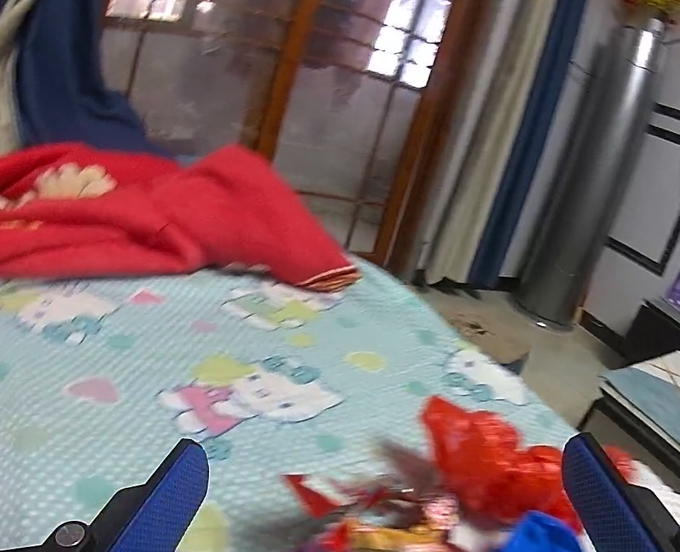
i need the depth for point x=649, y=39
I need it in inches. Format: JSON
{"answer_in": 65.6}
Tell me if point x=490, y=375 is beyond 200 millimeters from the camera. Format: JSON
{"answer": true}
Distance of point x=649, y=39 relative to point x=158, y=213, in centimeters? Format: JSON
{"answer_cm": 255.5}
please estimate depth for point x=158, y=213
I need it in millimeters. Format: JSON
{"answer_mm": 401}
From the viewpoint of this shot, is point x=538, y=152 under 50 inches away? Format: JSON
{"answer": false}
